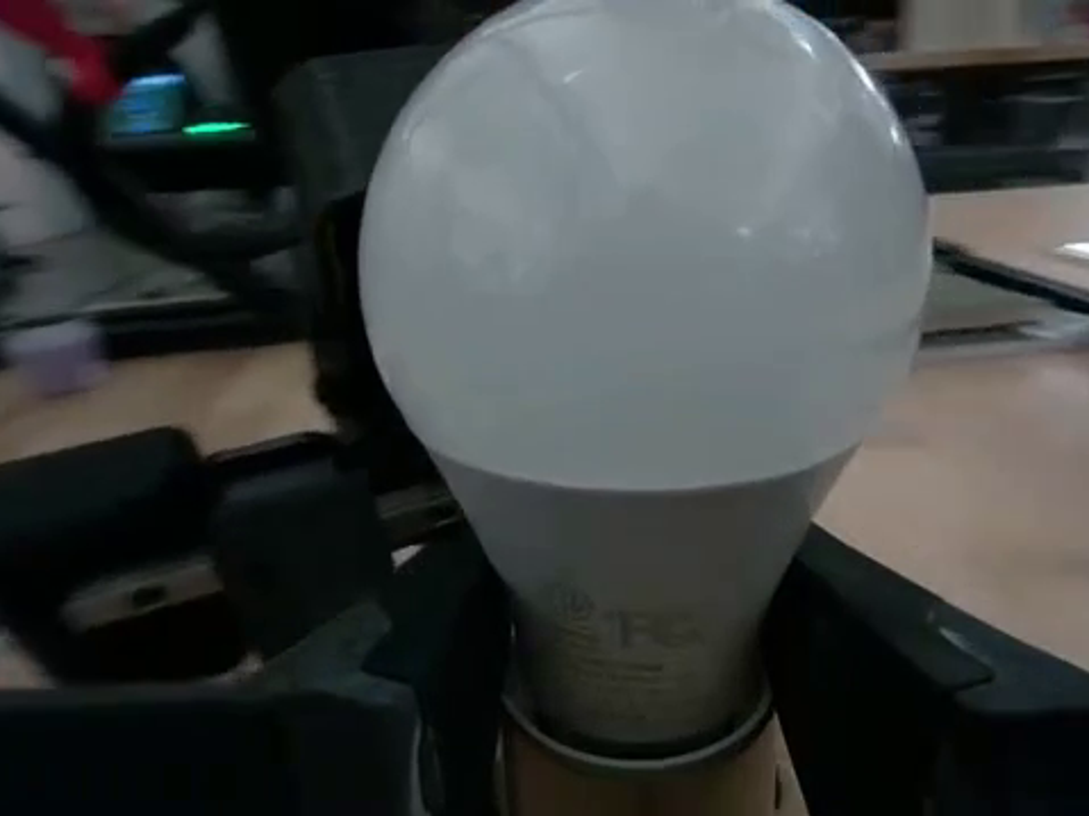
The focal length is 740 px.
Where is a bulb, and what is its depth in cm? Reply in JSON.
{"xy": [649, 212], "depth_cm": 5.6}
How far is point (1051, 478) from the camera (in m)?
0.25
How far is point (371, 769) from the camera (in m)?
0.05
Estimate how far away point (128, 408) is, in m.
0.37
